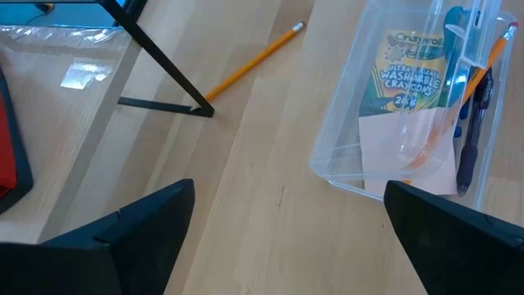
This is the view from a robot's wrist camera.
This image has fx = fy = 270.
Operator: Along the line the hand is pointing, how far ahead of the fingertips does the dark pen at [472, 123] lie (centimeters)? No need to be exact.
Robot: about 14 cm
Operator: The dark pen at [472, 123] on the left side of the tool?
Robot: no
